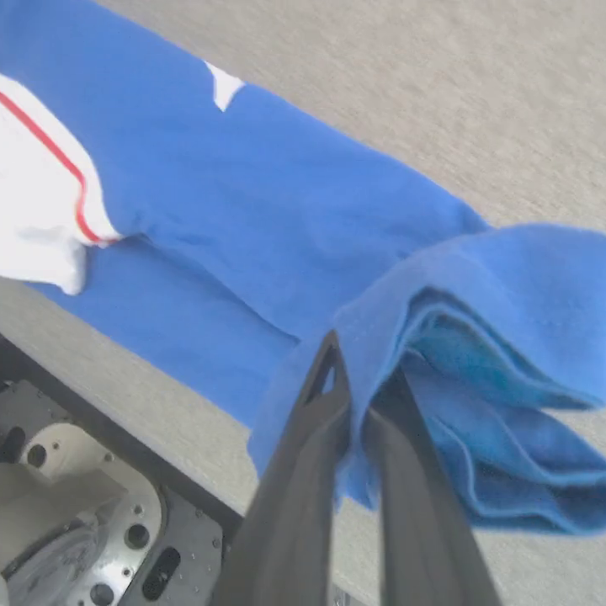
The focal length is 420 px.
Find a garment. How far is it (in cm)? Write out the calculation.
Location: (127, 156)
Opposite edges: (218, 405), (341, 135)
Size in pixels = sqrt((341 - 218)^2 + (405 - 135)^2) = 297 px
Physical size: about 15.1 cm
Distance from the camera = focal length * physical size / size in pixels = 420 * 15.1 / 297 = 21.4 cm
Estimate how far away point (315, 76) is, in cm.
21.4
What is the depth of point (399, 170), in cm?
19.3
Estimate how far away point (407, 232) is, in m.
0.190
